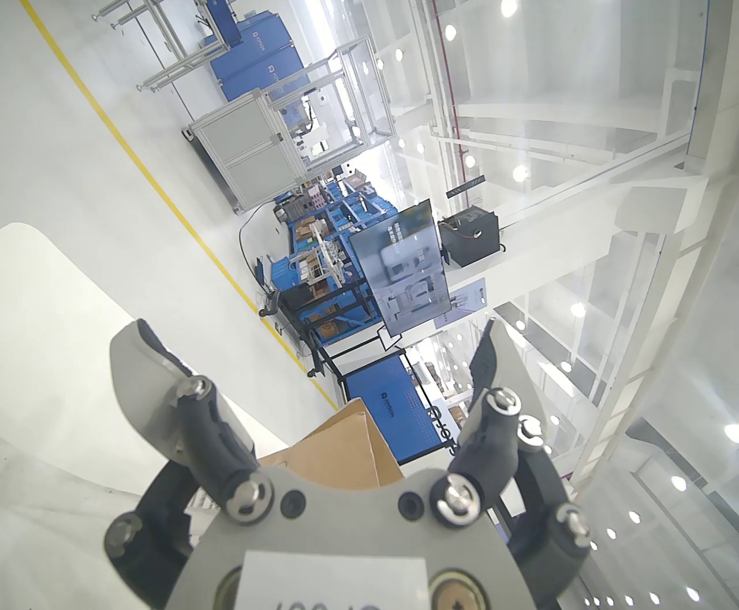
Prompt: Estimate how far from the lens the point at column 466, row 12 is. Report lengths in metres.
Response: 7.96

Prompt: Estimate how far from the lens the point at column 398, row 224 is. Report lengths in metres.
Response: 2.60

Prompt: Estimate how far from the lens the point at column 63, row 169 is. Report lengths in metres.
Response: 1.11

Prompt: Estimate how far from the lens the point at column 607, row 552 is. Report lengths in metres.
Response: 8.35

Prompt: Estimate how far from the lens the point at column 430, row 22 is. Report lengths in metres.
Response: 8.95

